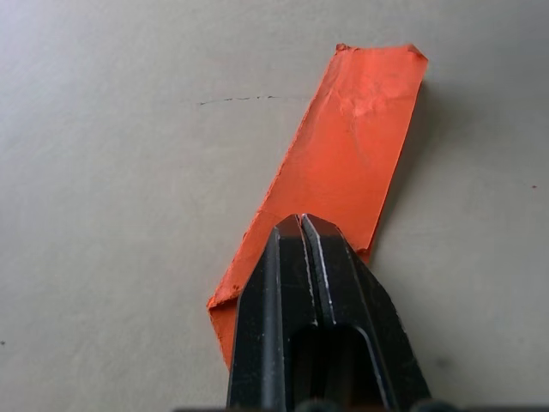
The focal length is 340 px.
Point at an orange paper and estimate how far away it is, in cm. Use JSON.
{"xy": [334, 175], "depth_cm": 11.2}
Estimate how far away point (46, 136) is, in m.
0.137
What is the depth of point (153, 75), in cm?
14.9
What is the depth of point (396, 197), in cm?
10.9
